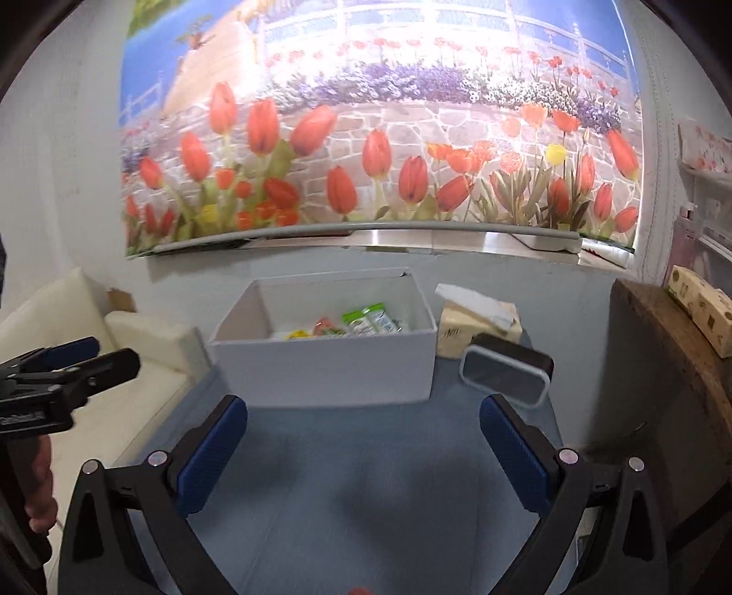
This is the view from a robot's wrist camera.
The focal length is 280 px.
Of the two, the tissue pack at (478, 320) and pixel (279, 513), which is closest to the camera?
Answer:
pixel (279, 513)
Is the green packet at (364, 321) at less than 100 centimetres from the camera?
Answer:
yes
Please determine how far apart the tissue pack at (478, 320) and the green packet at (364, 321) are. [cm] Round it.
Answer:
about 19 centimetres
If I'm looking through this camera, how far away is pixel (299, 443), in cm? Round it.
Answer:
about 33 centimetres
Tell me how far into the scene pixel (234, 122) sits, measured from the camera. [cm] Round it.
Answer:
about 46 centimetres
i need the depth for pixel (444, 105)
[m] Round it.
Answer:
about 0.40 metres
